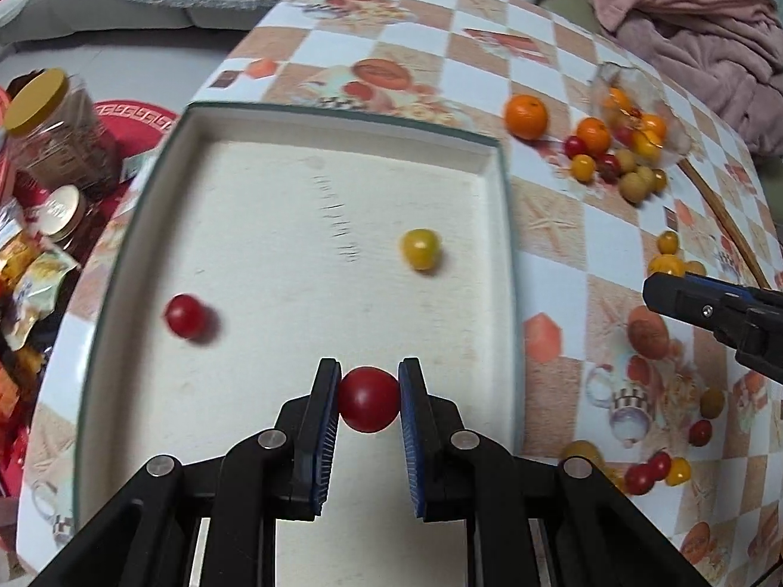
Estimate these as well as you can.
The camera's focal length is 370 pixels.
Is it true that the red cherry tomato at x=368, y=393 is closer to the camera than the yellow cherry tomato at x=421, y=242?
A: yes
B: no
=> A
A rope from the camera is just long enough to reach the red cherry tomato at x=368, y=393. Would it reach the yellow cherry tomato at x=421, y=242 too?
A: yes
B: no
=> B
